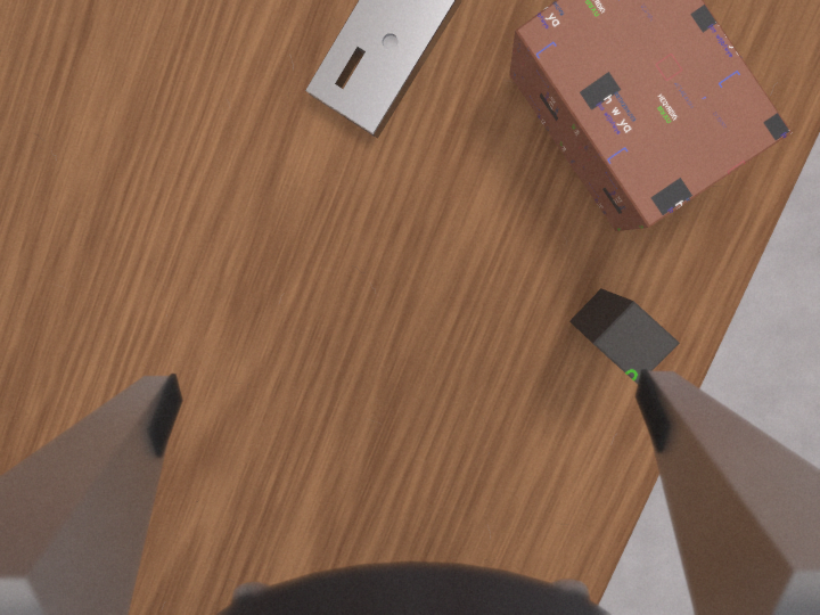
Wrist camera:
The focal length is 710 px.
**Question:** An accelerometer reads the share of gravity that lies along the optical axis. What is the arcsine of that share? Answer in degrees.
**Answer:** 82

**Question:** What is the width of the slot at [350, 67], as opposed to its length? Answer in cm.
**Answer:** 0.5

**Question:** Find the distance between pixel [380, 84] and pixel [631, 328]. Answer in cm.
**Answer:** 17.1

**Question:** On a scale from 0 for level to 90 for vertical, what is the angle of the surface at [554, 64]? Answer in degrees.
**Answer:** 0

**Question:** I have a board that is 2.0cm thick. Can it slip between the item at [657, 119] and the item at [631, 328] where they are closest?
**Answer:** yes

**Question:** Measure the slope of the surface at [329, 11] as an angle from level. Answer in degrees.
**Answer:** 0

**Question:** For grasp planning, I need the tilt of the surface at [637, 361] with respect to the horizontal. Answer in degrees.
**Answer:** 0

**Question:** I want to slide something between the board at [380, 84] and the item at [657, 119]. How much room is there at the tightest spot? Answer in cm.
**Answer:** 4.0

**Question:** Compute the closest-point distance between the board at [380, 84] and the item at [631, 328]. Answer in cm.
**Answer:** 13.6

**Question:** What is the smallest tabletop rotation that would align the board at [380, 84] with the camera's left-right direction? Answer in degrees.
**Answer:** 57

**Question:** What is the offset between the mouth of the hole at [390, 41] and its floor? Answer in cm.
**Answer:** 0.3

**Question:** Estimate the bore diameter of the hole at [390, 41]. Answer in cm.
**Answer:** 0.8

